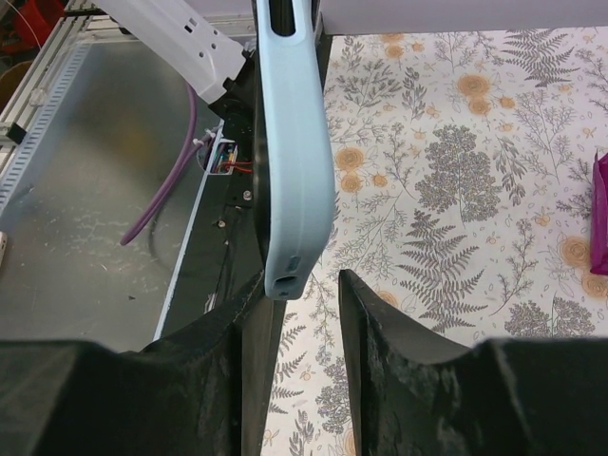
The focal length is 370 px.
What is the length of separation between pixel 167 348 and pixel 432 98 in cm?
57.1

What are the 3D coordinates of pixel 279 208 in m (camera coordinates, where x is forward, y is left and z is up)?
(0.066, 0.005, 0.004)

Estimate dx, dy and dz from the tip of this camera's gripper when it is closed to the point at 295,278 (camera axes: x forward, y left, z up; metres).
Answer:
(-0.060, 0.001, 0.008)

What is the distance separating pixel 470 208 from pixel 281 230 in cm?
45.6

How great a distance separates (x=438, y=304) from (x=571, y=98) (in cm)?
35.8

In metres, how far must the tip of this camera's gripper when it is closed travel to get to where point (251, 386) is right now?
0.057

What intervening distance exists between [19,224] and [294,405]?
1.681ft

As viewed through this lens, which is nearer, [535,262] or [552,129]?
[535,262]

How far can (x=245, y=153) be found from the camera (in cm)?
53.0

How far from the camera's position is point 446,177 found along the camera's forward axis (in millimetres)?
495

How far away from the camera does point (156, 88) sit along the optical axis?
2.169ft

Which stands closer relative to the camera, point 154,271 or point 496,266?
point 496,266

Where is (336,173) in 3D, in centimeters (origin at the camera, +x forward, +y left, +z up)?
(52.5, -4.1, 8.2)

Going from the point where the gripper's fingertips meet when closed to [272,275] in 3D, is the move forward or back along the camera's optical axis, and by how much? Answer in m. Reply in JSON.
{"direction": "back", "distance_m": 0.064}

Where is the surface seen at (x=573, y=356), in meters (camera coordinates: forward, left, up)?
(0.033, -0.024, -0.011)

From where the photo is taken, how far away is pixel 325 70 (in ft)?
2.011

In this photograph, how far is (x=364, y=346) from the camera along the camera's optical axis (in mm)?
84

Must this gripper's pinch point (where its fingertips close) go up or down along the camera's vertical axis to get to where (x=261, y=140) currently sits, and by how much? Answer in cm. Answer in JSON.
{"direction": "up", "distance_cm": 3.7}

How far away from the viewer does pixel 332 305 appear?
1.474 ft

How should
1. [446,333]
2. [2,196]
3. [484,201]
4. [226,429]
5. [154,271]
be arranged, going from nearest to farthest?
[226,429] → [446,333] → [484,201] → [154,271] → [2,196]

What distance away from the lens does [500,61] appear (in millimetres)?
563

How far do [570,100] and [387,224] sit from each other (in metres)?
0.320

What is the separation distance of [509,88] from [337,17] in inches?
12.78

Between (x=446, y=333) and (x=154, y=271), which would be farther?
(x=154, y=271)

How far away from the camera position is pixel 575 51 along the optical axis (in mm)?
548

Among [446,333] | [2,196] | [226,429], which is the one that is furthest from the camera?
[2,196]

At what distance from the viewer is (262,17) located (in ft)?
0.255
